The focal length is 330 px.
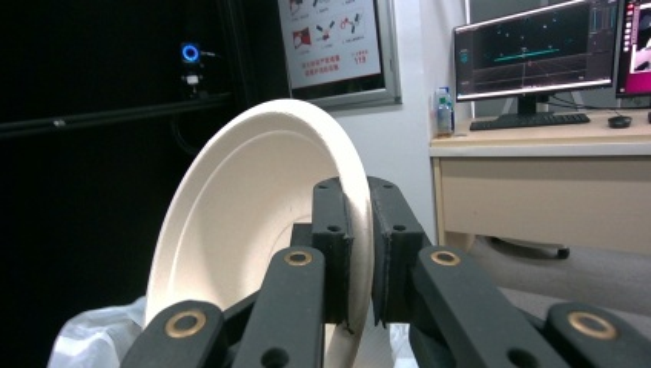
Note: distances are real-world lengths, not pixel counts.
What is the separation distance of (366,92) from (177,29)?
2.647 ft

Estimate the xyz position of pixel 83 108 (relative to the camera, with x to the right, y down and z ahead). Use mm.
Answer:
(-781, -246, 1074)

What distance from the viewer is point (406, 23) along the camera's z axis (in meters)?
1.29

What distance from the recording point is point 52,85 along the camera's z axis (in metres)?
1.01

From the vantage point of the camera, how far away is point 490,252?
1872 millimetres

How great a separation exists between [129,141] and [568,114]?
5.825ft

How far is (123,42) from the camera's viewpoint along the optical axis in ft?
3.80

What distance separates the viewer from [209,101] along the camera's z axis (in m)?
1.42

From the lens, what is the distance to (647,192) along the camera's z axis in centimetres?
106.0

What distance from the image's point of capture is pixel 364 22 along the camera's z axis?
1366mm

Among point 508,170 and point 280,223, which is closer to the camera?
point 280,223

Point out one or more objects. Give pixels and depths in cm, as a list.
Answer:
- beige desk [539, 180]: 122.1 cm
- framed poster [333, 46]: 148.2 cm
- keyboard [524, 121]: 141.9 cm
- small bottle [444, 108]: 139.9 cm

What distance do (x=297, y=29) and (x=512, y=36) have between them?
3.143ft

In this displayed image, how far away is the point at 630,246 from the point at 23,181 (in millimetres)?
1950

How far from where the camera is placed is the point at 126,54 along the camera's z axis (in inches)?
46.11

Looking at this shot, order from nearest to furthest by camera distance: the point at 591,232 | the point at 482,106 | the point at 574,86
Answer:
the point at 591,232 < the point at 574,86 < the point at 482,106

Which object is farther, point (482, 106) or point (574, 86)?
point (482, 106)

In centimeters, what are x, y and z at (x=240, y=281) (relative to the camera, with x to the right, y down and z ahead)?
(-5.1, 5.9, 20.1)
